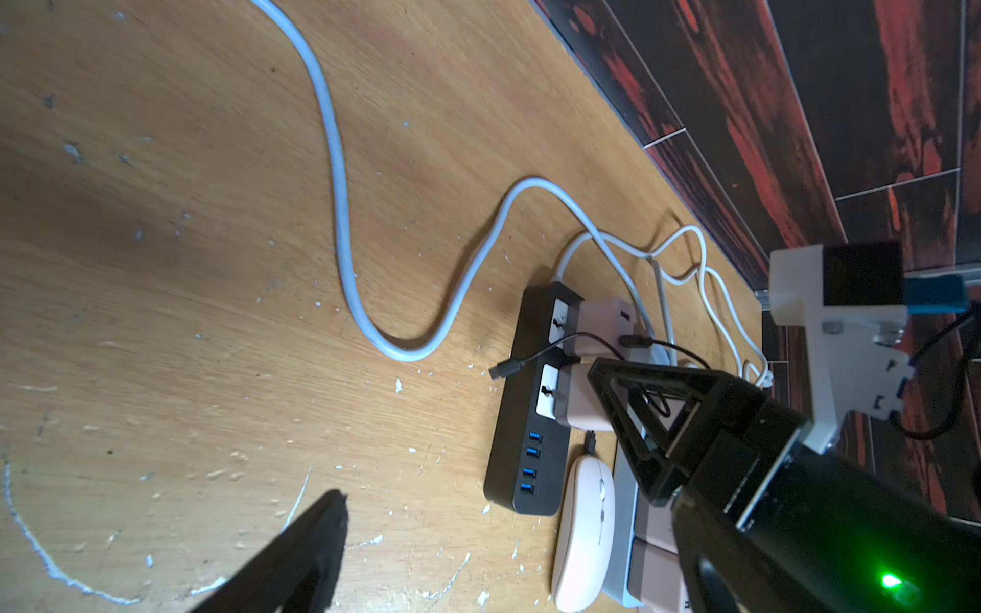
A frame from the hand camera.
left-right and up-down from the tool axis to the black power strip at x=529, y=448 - right: 1 inch / down: 4 inches
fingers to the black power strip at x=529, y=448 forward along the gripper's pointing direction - 4 inches
